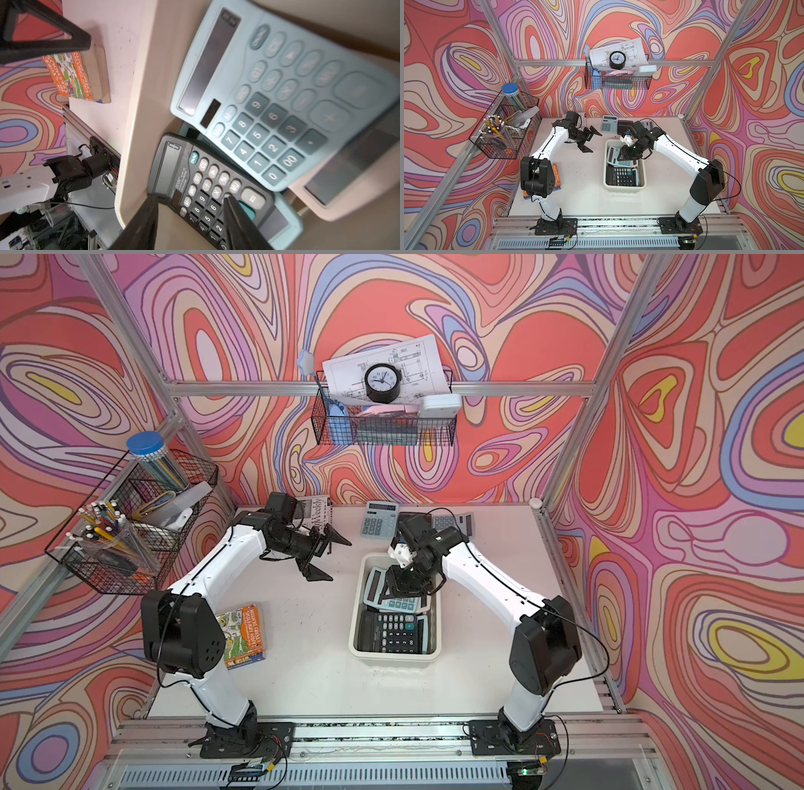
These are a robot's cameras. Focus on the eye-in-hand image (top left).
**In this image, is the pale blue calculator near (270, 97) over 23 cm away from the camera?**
No

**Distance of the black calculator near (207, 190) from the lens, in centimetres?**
17.8 cm

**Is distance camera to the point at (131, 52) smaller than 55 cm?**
Yes

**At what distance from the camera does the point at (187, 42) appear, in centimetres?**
14.5 cm

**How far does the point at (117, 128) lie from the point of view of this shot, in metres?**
0.401 m

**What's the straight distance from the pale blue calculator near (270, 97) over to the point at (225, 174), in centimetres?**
9.1 cm

